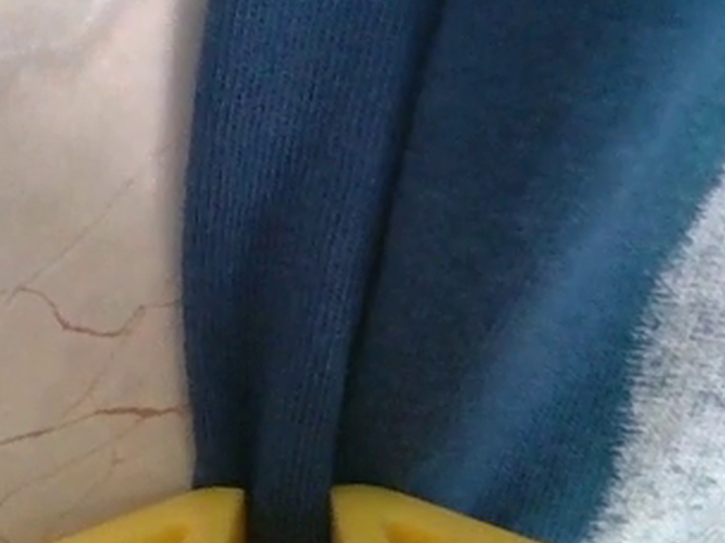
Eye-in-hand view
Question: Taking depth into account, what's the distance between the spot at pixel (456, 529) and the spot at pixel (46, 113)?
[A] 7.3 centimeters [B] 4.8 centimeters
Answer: B

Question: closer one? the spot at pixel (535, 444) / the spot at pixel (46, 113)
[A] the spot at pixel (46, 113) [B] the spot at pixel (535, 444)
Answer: A

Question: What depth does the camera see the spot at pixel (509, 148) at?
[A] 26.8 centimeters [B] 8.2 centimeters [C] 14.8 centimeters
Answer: B

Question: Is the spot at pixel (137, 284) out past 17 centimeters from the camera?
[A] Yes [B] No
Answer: B

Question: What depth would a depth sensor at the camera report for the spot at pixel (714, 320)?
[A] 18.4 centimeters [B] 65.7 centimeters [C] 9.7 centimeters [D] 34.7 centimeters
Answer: C

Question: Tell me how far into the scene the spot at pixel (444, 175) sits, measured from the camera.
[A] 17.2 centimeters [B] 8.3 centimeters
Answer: B

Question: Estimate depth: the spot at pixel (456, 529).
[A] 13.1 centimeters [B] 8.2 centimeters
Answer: B

